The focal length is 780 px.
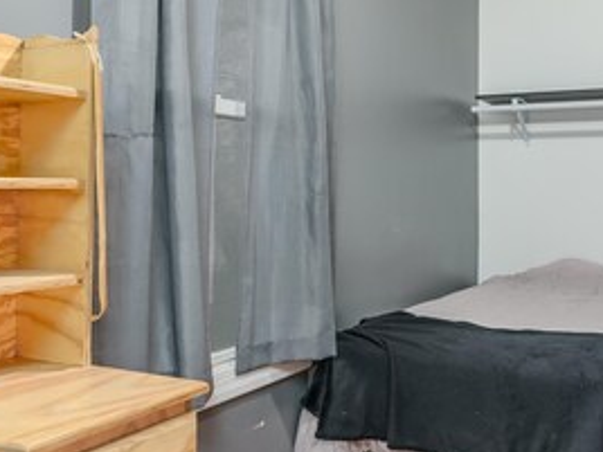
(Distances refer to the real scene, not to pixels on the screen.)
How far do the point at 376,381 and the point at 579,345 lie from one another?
689 millimetres

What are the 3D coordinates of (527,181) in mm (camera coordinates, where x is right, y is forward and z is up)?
(1286, 4348, 257)

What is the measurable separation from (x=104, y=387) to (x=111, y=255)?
45cm

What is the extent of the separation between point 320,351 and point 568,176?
222 centimetres

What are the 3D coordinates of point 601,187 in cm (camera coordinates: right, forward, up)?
(164, 414, 21)

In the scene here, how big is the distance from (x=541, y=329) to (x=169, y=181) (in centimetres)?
159

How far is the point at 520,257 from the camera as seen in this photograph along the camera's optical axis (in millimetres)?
4375

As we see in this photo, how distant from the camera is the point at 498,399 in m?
2.49

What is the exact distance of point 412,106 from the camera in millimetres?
3634

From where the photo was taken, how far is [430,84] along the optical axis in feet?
12.5

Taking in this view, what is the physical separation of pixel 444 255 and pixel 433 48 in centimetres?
106

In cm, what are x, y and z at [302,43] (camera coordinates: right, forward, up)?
(1, 260, 61)

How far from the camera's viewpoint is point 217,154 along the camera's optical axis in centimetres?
248

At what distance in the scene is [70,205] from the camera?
63.8 inches

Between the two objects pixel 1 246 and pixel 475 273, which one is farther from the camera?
pixel 475 273

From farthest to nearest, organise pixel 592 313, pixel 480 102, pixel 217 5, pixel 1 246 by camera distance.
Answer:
pixel 480 102 → pixel 592 313 → pixel 217 5 → pixel 1 246

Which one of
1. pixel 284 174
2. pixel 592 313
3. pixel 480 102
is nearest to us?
pixel 284 174

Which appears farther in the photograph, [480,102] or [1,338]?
[480,102]

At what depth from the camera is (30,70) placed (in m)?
1.65

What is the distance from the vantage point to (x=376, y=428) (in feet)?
8.79

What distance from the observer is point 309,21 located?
8.52ft

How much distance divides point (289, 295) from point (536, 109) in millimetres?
2210
